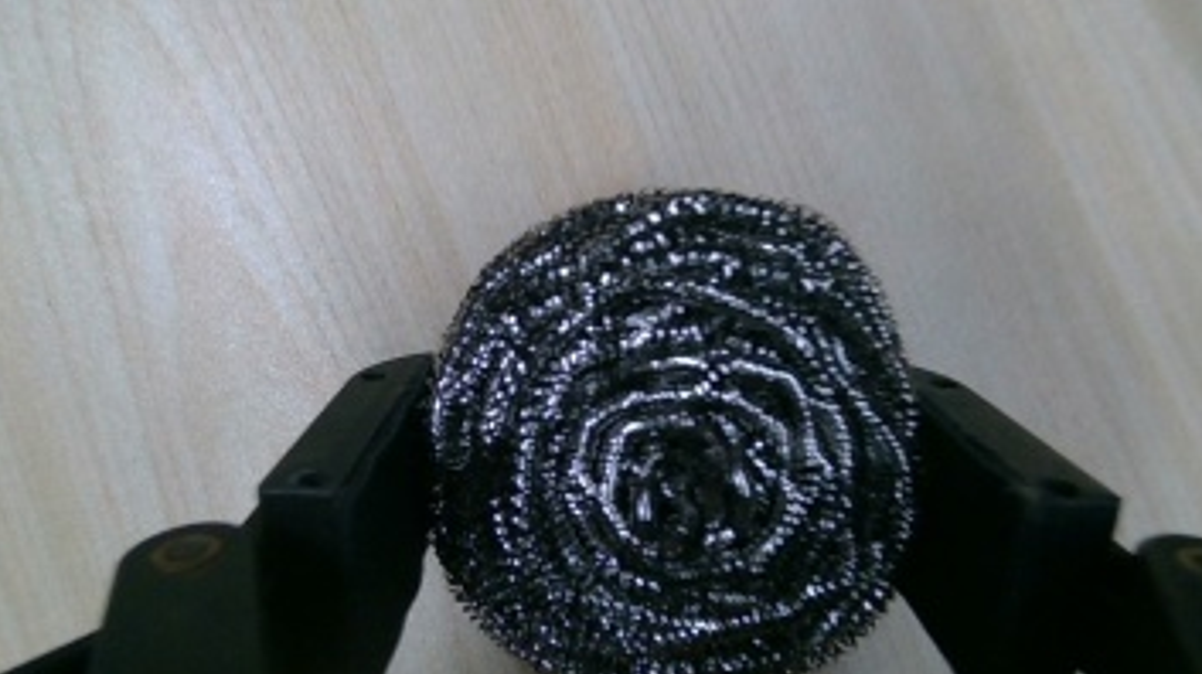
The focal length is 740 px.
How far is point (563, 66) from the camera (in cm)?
11.3
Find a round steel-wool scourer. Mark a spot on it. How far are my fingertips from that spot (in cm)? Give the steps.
Where the fingertips would meet: pixel (632, 393), depth ≈ 11.2 cm
Round steel-wool scourer: pixel (672, 410), depth ≈ 6.9 cm
Ahead = object depth - fingertip depth = 6.9 - 11.2 = -4.3 cm
Right of the fingertips ≈ 0.0 cm
Down from the fingertips ≈ -0.1 cm
Straight-line distance = sqrt(ahead^2 + right^2 + down^2) = sqrt((-4.3)^2 + 0.0^2 + (-0.1)^2) = 4.3 cm
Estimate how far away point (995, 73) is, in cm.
11.4
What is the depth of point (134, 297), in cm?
11.2
